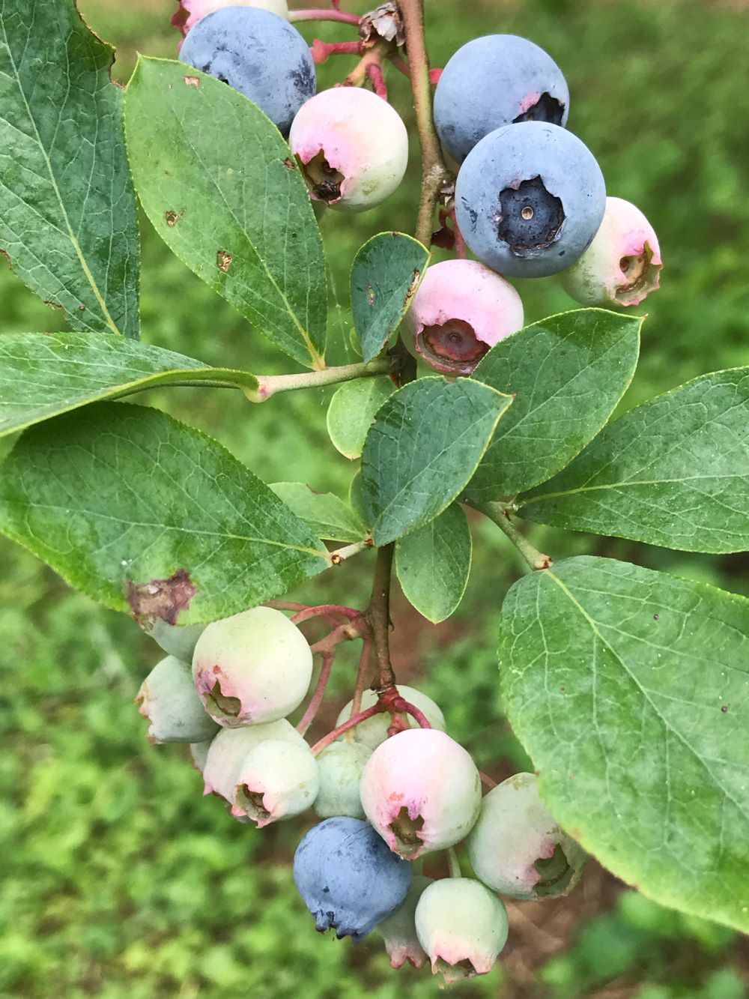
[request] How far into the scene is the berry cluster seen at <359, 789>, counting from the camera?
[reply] 6.1 inches from the camera.
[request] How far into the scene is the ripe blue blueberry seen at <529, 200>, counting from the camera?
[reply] 5.7 inches from the camera.
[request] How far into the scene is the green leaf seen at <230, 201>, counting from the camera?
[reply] 5.9 inches from the camera.
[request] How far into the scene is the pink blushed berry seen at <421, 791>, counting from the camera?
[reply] 5.6 inches from the camera.
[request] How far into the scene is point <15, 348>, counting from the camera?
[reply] 5.2 inches from the camera.
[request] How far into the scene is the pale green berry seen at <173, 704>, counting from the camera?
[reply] 6.4 inches from the camera.
